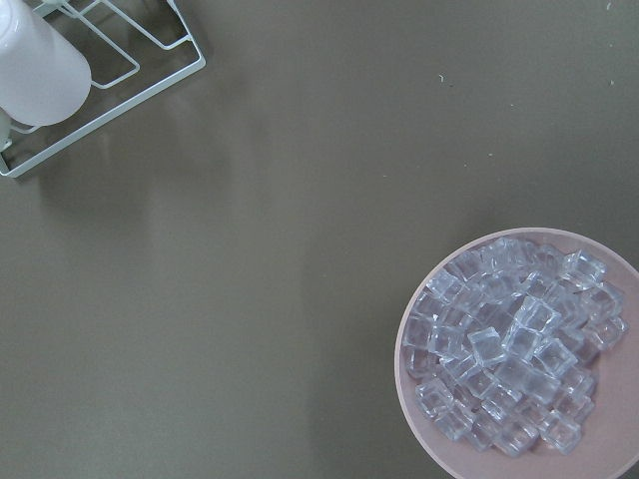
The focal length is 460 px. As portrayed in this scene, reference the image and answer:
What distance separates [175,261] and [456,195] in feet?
0.90

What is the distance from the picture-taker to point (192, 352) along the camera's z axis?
1.461 ft

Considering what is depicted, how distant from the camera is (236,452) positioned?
1.447 ft

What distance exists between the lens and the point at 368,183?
1.437 ft

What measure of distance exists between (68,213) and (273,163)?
20.8 centimetres

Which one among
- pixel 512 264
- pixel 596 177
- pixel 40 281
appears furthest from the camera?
pixel 40 281

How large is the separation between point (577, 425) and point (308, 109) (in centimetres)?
35.7

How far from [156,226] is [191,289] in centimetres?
7.1

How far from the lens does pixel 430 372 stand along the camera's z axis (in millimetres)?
377

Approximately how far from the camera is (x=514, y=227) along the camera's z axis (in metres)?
0.43

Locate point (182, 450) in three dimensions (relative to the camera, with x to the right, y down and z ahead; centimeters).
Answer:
(-13.2, 20.0, 44.4)

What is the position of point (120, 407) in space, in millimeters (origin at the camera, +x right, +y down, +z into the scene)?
(-193, 160, 449)

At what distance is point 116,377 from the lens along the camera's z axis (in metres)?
0.45

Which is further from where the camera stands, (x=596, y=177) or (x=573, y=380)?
(x=596, y=177)

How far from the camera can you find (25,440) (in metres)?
0.45

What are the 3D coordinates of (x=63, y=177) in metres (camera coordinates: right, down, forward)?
(-0.253, -0.064, 0.457)

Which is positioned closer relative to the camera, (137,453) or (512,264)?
(512,264)

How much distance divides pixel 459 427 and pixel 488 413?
28 mm

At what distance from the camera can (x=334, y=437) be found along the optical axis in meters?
0.44

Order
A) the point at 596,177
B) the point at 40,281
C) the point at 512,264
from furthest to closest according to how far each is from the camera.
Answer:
the point at 40,281
the point at 596,177
the point at 512,264

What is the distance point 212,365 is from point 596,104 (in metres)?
0.43

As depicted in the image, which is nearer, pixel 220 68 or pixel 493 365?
pixel 493 365

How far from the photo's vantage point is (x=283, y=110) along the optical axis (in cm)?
44.4
